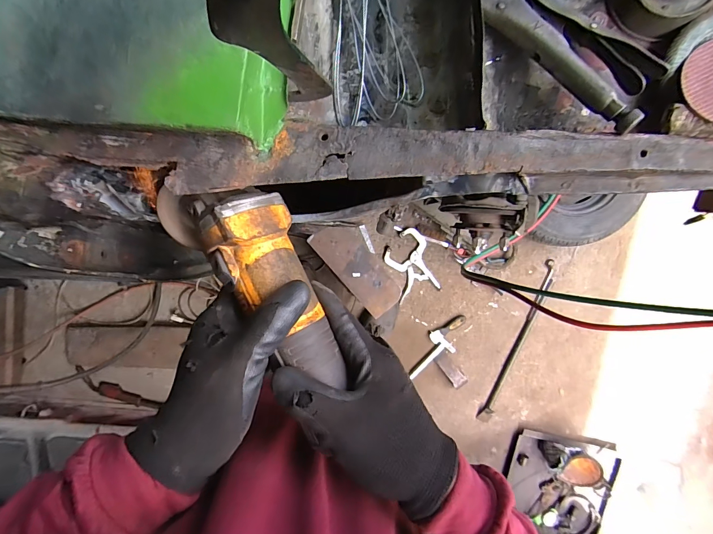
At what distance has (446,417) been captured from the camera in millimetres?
1434

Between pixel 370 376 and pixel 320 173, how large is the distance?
15.9cm

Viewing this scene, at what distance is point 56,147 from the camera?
243 mm

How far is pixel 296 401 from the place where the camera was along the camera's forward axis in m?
0.246

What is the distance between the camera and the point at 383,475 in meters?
0.241

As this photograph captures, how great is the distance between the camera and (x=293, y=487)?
26.8cm

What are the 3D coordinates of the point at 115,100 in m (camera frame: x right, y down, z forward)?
(-0.152, -0.105, 0.218)

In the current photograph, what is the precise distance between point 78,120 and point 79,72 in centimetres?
2.8

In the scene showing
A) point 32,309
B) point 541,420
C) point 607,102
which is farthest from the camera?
point 541,420

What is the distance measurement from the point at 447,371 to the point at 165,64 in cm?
136.6

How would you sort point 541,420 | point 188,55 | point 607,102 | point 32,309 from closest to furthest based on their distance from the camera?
1. point 188,55
2. point 607,102
3. point 32,309
4. point 541,420

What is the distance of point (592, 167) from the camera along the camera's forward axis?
0.876ft

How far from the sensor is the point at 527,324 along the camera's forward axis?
1372mm

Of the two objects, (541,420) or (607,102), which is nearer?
(607,102)

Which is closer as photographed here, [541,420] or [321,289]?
[321,289]

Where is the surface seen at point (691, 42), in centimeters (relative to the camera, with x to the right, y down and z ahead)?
(25.2, -16.9, 26.1)

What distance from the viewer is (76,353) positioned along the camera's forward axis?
1.259 metres

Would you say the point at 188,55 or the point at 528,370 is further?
the point at 528,370

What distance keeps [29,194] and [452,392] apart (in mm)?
1427

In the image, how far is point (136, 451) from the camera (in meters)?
0.223

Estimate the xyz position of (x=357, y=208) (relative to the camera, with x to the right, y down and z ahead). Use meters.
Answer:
(0.001, -0.060, 0.358)

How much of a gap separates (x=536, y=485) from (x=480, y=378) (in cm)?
58.0

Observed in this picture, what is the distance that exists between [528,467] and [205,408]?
5.492ft
